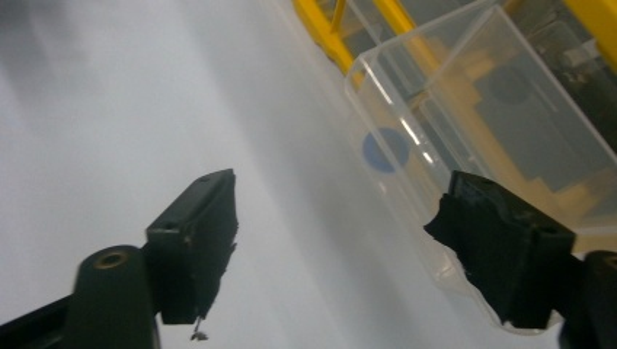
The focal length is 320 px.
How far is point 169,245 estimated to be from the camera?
68 mm

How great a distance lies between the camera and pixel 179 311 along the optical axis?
7.3 cm

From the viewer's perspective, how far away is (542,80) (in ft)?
0.528

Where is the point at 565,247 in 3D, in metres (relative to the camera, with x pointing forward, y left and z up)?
(0.069, -0.057, -0.016)

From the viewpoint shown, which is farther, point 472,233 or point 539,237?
point 472,233

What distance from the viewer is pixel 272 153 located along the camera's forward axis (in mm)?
319

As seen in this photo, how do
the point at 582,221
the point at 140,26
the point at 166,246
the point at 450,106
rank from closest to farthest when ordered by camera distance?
the point at 166,246
the point at 582,221
the point at 450,106
the point at 140,26

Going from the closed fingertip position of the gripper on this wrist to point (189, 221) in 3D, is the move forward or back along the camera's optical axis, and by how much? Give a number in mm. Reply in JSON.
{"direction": "back", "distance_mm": 41}

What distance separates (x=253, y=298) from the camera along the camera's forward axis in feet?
0.927

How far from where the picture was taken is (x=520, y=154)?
19.3 centimetres

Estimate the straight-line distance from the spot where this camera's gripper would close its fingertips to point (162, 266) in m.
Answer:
0.061

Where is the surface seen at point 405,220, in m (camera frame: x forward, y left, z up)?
(0.313, -0.096, -0.046)

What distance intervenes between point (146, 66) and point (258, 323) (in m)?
0.280

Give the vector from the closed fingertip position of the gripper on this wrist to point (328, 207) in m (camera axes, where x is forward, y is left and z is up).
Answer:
(0.197, -0.011, -0.026)

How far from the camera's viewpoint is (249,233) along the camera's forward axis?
0.974 ft

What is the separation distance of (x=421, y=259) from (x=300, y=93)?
0.208 metres

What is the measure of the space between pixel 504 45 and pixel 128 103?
32.2cm

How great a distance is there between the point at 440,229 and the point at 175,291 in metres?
0.089

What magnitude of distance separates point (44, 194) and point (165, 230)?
1.003ft

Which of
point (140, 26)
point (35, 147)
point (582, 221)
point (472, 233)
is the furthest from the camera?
point (140, 26)

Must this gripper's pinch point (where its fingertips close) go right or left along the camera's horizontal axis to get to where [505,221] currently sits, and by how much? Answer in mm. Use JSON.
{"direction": "right", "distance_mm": 40}

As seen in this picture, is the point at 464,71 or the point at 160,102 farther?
the point at 160,102

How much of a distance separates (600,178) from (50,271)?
1.302ft

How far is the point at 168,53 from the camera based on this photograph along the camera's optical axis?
336mm

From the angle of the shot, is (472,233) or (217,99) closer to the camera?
(472,233)

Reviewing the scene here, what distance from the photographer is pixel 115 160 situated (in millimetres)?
302

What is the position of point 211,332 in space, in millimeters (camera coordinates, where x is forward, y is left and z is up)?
(273, 83, -137)
